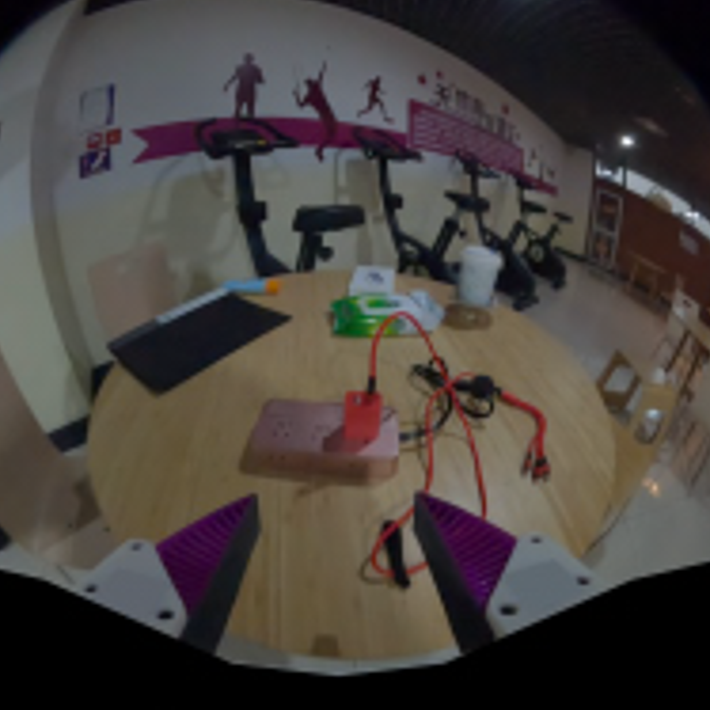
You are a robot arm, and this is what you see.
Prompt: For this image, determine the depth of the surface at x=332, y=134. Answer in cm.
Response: 204.5

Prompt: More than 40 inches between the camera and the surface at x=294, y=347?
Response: no

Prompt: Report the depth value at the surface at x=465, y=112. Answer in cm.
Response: 275.5

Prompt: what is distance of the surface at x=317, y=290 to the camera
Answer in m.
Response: 0.805

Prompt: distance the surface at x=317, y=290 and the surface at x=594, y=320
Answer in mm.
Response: 3525

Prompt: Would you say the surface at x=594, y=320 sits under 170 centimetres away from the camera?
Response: no

